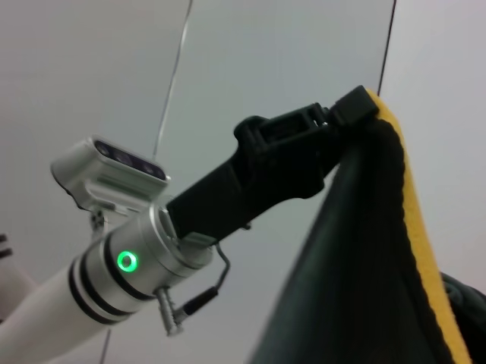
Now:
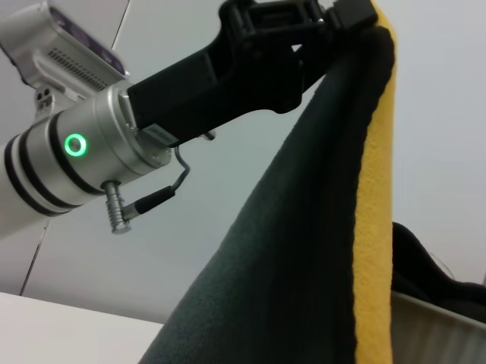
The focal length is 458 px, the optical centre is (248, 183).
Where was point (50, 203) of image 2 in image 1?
[109, 314]
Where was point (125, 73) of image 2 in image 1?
[166, 177]
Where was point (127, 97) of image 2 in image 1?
[166, 211]
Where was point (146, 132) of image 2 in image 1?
[187, 239]
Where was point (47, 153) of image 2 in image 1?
[103, 270]
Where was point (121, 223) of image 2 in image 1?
[173, 326]
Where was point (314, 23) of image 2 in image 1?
[319, 127]
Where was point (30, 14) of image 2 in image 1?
[79, 149]
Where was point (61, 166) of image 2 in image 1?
[116, 280]
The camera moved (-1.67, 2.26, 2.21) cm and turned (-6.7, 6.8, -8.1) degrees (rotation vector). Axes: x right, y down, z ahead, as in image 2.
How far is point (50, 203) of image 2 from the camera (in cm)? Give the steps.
Match in image 1: (109, 314)
Lens distortion: small
With the camera's turn undone = (109, 314) rotated by (6.7, -6.8, 8.1) degrees = (37, 237)
Shift in y = 237 - 203 = 34 px
Pixels from centre = 237 - 183 = 54 px
Depth = (focal length * move down - pixels from centre * move ahead) / shift = (458 * 2.26 - 54 * 2.21) / 34 = (1035.08 - 119.34) / 34 = 915.74 / 34 = 26.9 cm
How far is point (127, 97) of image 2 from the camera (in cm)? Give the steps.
Match in image 1: (166, 211)
Lens distortion: small
With the camera's turn undone = (166, 211) rotated by (6.7, -6.8, 8.1) degrees = (109, 141)
Shift in y = 141 - 97 = 44 px
Pixels from centre = 141 - 183 = -42 px
Depth = (focal length * move down - pixels from centre * move ahead) / shift = (458 * 2.26 - (-42) * 2.21) / 44 = (1035.08 - (-92.82)) / 44 = 1127.9 / 44 = 25.6 cm
